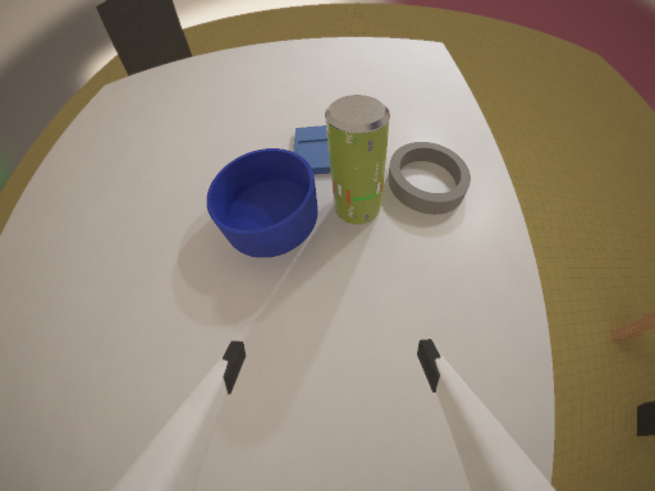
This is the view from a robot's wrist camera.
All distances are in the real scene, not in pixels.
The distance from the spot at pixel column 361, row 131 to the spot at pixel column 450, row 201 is 15.0 cm.
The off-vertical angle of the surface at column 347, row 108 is 90°.
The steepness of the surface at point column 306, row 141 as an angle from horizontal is 9°.
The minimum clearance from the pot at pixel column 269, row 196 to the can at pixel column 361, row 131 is 1.7 cm.
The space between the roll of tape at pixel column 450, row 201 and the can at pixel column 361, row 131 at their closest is 2.1 cm.
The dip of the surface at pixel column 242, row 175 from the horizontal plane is 88°.
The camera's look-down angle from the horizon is 60°.
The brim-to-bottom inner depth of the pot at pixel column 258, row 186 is 4.8 cm.
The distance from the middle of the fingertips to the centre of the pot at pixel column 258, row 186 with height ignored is 19.1 cm.
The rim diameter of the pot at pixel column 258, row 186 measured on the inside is 10.9 cm.
